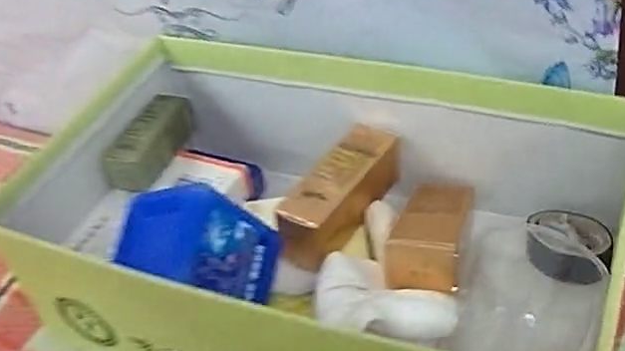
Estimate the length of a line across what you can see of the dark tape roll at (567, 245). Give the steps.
Actual span ≈ 3.7 cm
Edge pixels: (562, 283), (572, 212)
Span in the image = sqrt((572 - 562)^2 + (283 - 212)^2) = 72 px
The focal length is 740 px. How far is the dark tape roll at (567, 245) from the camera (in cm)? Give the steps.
Distance = focal length * actual span / span in the image = 740 * 3.7 / 72 = 38.0 cm
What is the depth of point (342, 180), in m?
0.354
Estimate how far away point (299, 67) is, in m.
0.377
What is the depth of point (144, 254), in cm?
30.0
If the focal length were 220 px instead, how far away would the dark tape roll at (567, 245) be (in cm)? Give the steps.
Distance = focal length * actual span / span in the image = 220 * 3.7 / 72 = 11.3 cm
